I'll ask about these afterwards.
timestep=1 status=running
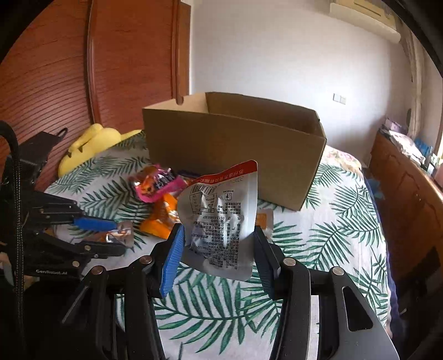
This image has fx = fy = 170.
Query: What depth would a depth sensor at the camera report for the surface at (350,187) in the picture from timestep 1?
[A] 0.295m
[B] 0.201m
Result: [A] 0.295m
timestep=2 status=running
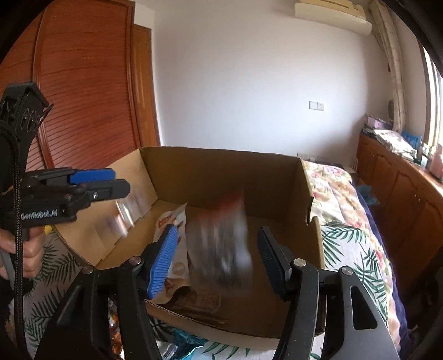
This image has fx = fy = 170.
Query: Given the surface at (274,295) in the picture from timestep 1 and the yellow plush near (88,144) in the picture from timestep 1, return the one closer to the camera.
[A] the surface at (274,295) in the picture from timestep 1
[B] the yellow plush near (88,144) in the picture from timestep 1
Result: [A] the surface at (274,295) in the picture from timestep 1
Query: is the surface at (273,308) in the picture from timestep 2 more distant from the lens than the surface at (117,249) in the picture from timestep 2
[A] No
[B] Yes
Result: [A] No
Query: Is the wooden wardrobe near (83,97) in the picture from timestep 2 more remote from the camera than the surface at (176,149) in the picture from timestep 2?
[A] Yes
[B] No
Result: [A] Yes
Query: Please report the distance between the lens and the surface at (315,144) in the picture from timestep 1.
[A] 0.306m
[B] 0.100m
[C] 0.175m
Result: [C] 0.175m
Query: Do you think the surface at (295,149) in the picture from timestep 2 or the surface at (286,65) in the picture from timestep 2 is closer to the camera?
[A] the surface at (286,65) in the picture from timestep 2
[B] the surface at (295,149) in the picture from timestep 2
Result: [A] the surface at (286,65) in the picture from timestep 2
